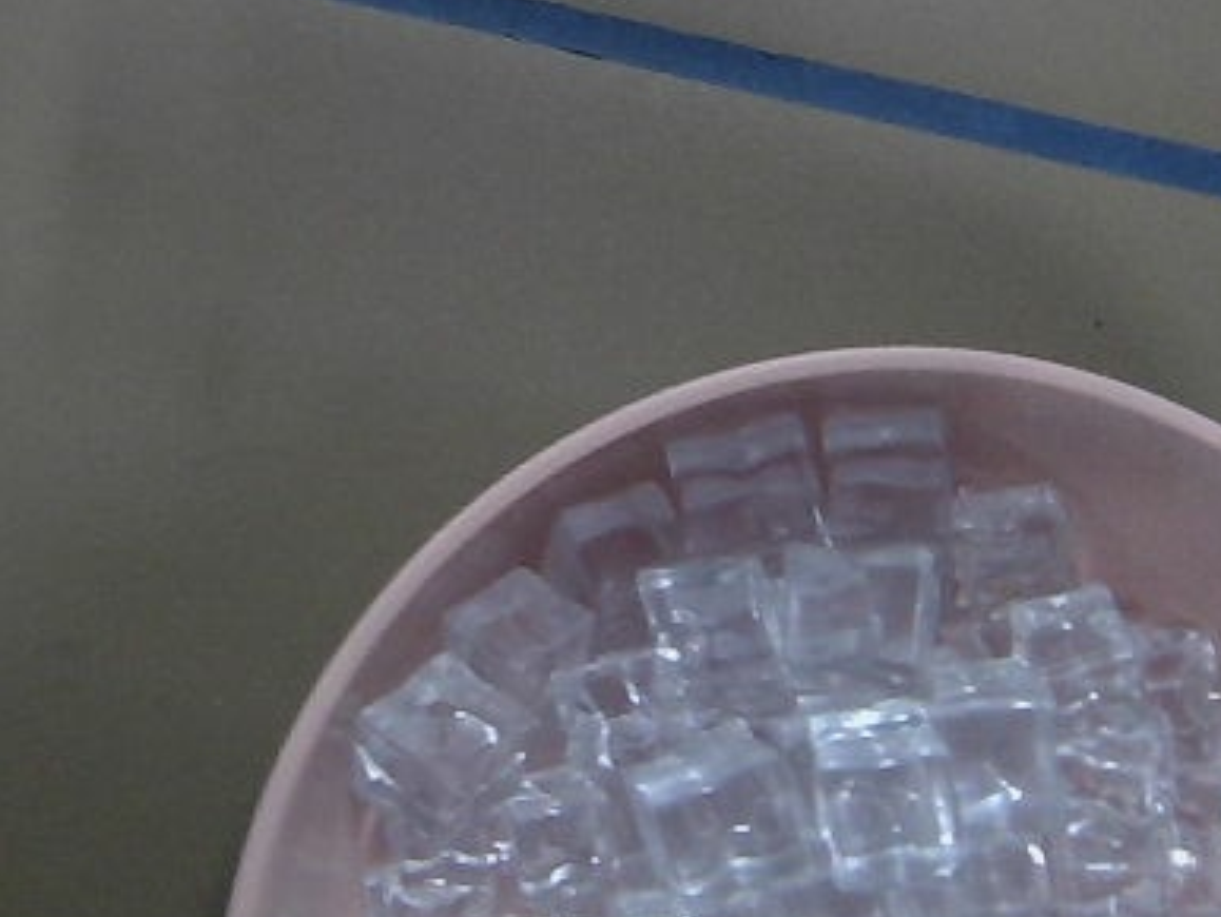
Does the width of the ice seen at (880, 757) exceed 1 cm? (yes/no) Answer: yes
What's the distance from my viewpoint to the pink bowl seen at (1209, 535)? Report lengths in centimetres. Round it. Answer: about 24 cm
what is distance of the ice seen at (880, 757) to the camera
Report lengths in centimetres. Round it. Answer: about 25 cm
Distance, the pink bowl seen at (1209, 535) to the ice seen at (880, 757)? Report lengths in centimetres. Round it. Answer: about 7 cm
